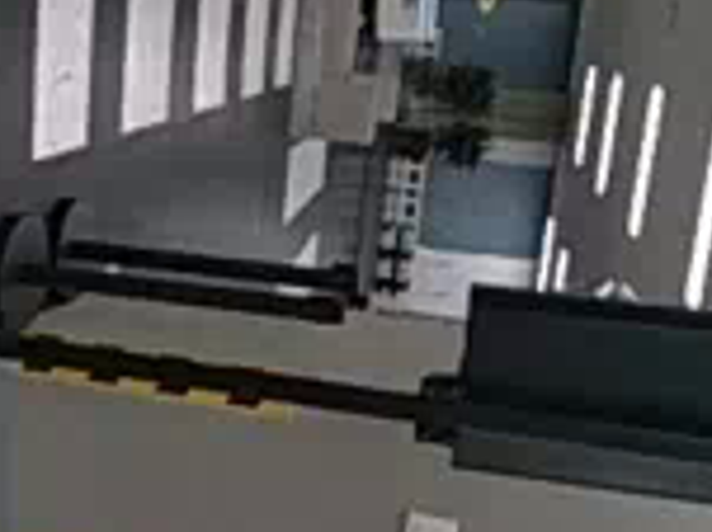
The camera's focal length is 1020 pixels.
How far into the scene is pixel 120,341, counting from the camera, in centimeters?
270.5 cm
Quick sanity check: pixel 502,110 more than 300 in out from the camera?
Yes
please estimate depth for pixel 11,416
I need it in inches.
106.2 in
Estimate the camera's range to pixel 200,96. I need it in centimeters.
434.6 cm
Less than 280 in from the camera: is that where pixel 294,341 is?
Yes
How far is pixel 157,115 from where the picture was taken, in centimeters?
379.9 cm
